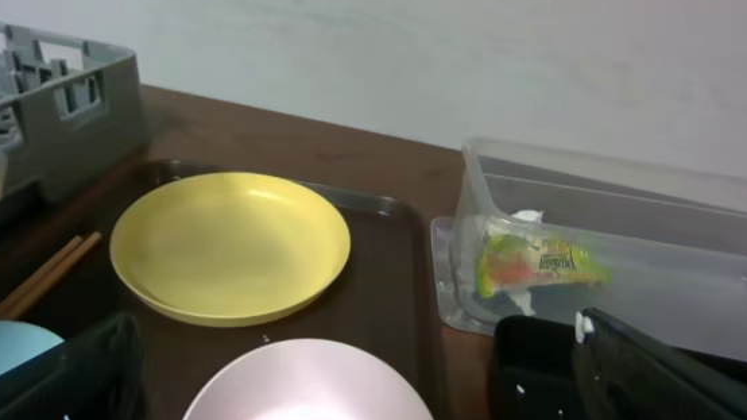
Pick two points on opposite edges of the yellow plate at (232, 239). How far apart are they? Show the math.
Real size ~ 17.9 cm
Opposite edges: (111, 249), (348, 249)
Size in pixels = 348 - 111 = 237 px
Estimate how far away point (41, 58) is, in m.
0.500
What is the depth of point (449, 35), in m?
0.543
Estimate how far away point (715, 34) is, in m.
0.486
